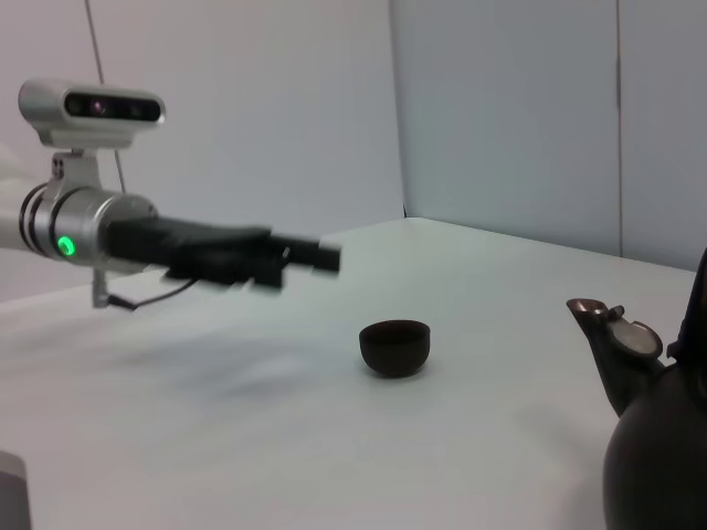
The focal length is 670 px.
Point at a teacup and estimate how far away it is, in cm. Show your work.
Location: (394, 346)
Edges: (360, 349), (429, 349)
Size in the image = 429 - 360 = 69 px
Physical size ≈ 4.8 cm
Depth = focal length * physical size / size in the image = 670 * 4.8 / 69 = 46.6 cm
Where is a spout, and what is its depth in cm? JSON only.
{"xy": [607, 332], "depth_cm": 29.2}
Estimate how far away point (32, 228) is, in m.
0.477
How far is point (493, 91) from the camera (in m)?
0.825
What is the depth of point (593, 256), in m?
0.715
